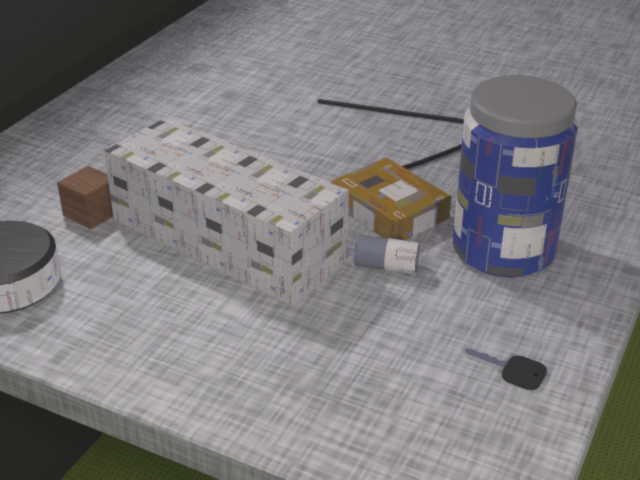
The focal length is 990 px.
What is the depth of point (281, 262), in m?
0.752
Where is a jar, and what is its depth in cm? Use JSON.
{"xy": [514, 174], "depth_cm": 73.9}
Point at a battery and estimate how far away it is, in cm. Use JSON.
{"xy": [386, 254], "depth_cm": 79.2}
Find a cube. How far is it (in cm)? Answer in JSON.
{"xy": [86, 197], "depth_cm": 83.7}
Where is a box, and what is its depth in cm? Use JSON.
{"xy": [230, 208], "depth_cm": 76.0}
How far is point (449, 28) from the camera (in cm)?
121.1
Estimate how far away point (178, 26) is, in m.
1.215
